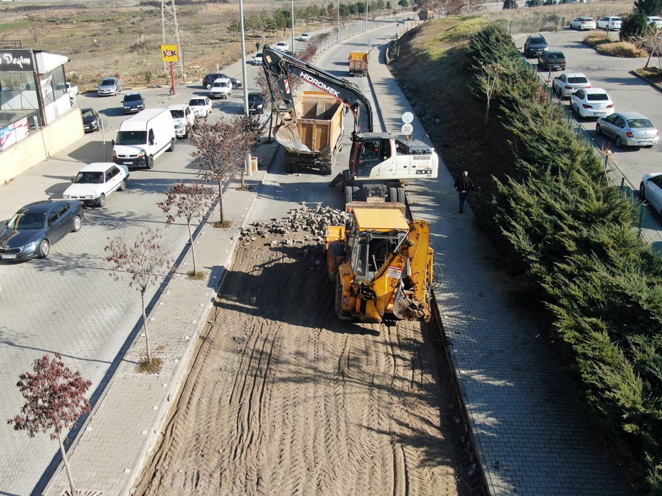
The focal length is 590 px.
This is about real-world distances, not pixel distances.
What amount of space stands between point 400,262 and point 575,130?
1431cm

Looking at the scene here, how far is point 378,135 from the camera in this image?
807 inches

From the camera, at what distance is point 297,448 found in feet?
33.2

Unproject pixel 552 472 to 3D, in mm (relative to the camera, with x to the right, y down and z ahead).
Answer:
(3489, 3549, 9481)

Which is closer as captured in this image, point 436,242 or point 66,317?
point 66,317

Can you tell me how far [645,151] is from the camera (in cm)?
2443

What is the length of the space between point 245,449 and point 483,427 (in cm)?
414

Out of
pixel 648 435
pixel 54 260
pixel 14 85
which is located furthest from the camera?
pixel 14 85

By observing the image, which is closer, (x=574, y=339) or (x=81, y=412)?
(x=81, y=412)

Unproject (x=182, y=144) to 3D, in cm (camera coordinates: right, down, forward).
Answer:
(-753, -526, 2978)

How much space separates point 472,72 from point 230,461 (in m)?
29.3

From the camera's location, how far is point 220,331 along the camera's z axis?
537 inches

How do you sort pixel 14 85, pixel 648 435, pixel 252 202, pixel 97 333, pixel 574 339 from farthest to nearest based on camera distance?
1. pixel 14 85
2. pixel 252 202
3. pixel 97 333
4. pixel 574 339
5. pixel 648 435

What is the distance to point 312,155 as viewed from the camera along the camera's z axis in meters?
23.6

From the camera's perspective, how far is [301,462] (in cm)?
980

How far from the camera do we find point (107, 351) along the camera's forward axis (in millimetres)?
12666

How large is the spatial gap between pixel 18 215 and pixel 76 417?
11294 millimetres

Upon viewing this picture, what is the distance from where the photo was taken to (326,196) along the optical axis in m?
21.9

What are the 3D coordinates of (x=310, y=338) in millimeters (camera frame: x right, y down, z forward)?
(-463, 2042, 13359)

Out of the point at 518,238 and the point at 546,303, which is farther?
the point at 518,238

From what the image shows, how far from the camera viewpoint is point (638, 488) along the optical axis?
8422 millimetres

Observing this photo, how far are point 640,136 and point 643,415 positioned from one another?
18.2 metres

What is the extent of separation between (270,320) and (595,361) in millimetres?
7106
